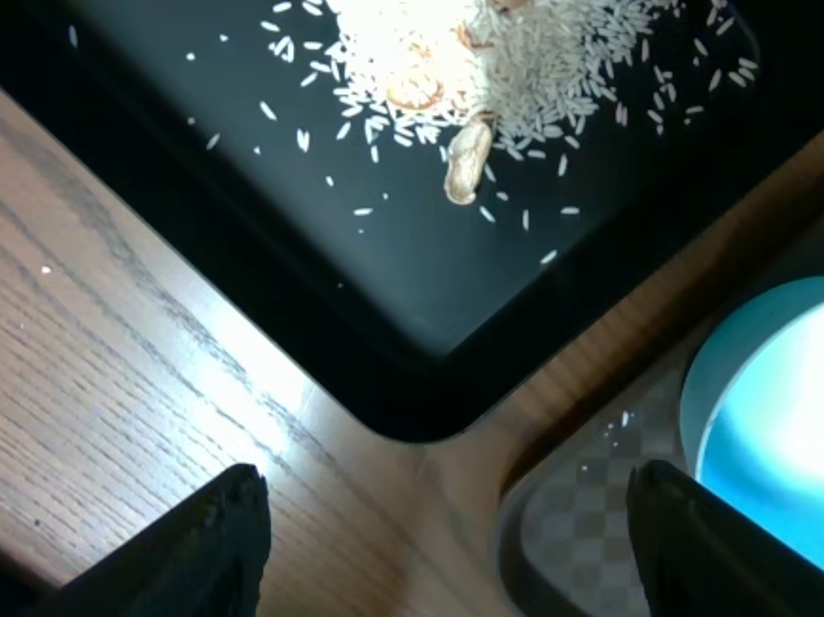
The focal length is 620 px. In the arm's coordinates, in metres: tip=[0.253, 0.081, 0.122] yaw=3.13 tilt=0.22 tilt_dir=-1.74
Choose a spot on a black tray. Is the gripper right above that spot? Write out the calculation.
Black tray: at (415, 307)
Spot straight below the gripper: (430, 283)
Error right in the picture ≈ -0.005 m
Error up in the picture ≈ -0.010 m
Picture right, in the arm's axes = (cos(yaw), sin(yaw)) = (cos(3.13), sin(3.13)) = (-1.000, 0.012)
Picture up, in the arm's axes = (-sin(yaw), cos(yaw)) = (-0.012, -1.000)
Move = error right * picture right + error up * picture up = -0.005 * (-1.000, 0.012) + (-0.010) * (-0.012, -1.000) = (0.005, 0.010) m
Goal = tip + move = (0.253, 0.081) + (0.005, 0.010) = (0.258, 0.091) m
Length of the move = sqrt(0.005^2 + 0.010^2) = 0.011 m
Lined up (within 0.02 m)? 0.011 < 0.02, so yes
